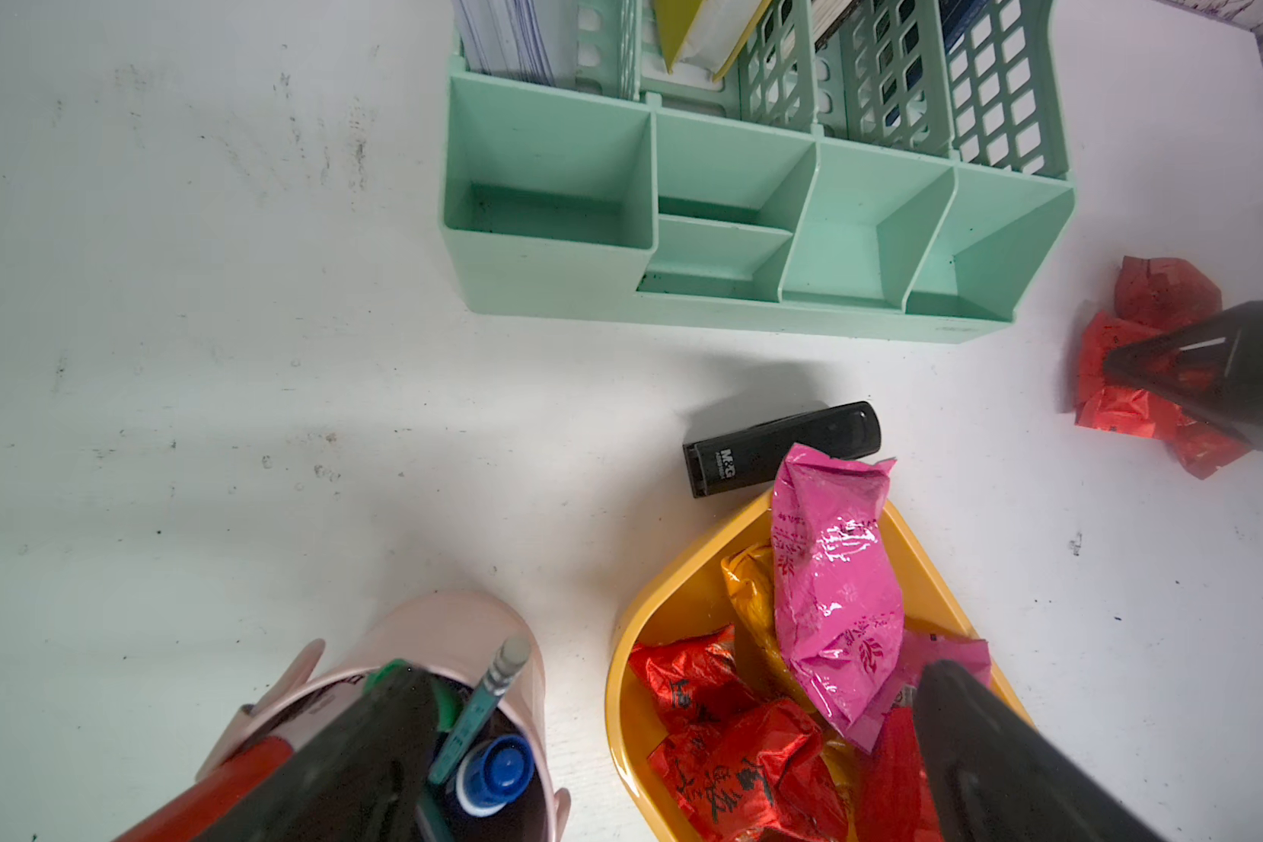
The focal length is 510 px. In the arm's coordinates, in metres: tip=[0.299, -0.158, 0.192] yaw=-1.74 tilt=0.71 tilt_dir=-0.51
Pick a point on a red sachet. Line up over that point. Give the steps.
Red sachet: at (690, 674)
Spot straight below the gripper: (581, 569)
Gap right in the picture ≈ 0.047 m
Gap up in the picture ≈ -0.041 m
Picture right, in the arm's axes = (cos(yaw), sin(yaw)) = (cos(-1.74), sin(-1.74)) = (-0.168, -0.986)
Picture up, in the arm's axes = (-sin(yaw), cos(yaw)) = (0.986, -0.168)
Move = gap right × picture right + gap up × picture up = 0.047 × (-0.168, -0.986) + (-0.041) × (0.986, -0.168) = (-0.048, -0.039) m
Goal = tip + move = (0.299, -0.158) + (-0.048, -0.039) = (0.251, -0.197) m
Length of the move = √((-0.048)² + (-0.039)²) = 0.062 m
Lined up to begin with (within 0.02 m)? 0.062 ≥ 0.02, so no
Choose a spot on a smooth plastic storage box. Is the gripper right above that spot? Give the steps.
Smooth plastic storage box: at (842, 192)
Spot straight below the gripper: (581, 569)
Gap right in the picture ≈ 0.130 m
Gap up in the picture ≈ 0.191 m
Picture right, in the arm's axes = (cos(yaw), sin(yaw)) = (cos(-1.74), sin(-1.74)) = (-0.168, -0.986)
Picture up, in the arm's axes = (-sin(yaw), cos(yaw)) = (0.986, -0.168)
Move = gap right × picture right + gap up × picture up = 0.130 × (-0.168, -0.986) + 0.191 × (0.986, -0.168) = (0.166, -0.160) m
Goal = tip + move = (0.299, -0.158) + (0.166, -0.160) = (0.465, -0.318) m
Length of the move = √(0.166² + (-0.160)²) = 0.231 m
Lined up (within 0.02 m)? 0.231 ≥ 0.02, so no
